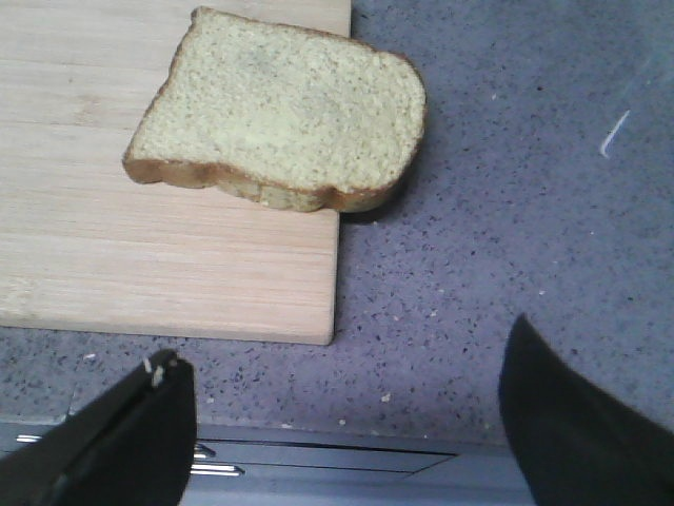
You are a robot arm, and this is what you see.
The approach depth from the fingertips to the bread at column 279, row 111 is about 18.2 cm.
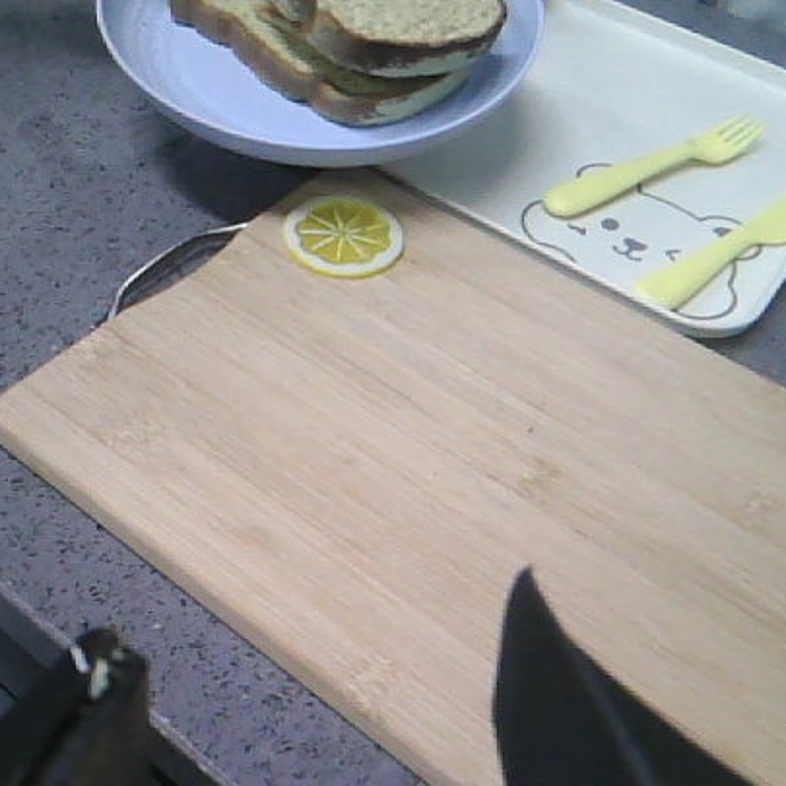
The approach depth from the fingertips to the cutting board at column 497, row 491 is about 24.0 cm.
